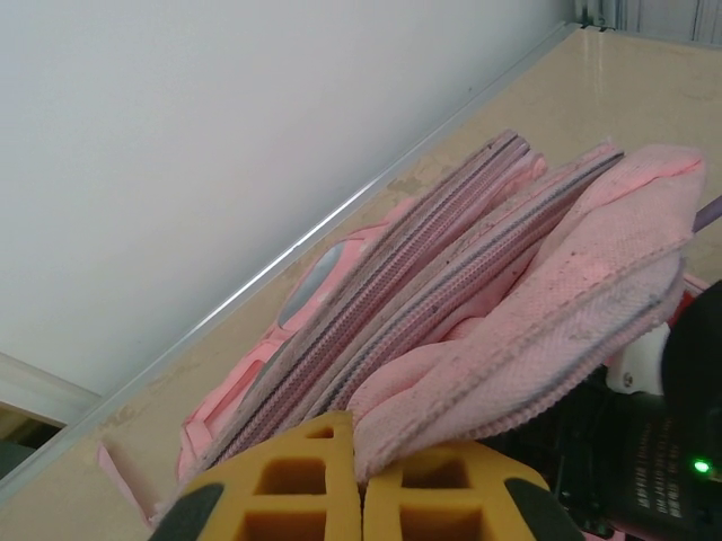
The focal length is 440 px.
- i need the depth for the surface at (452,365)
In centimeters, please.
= 7.4
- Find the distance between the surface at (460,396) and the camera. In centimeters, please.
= 6.9
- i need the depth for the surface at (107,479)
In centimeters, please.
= 48.3
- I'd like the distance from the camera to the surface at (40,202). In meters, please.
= 0.467
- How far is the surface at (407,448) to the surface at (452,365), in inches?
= 0.6
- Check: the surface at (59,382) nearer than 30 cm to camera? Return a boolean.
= false
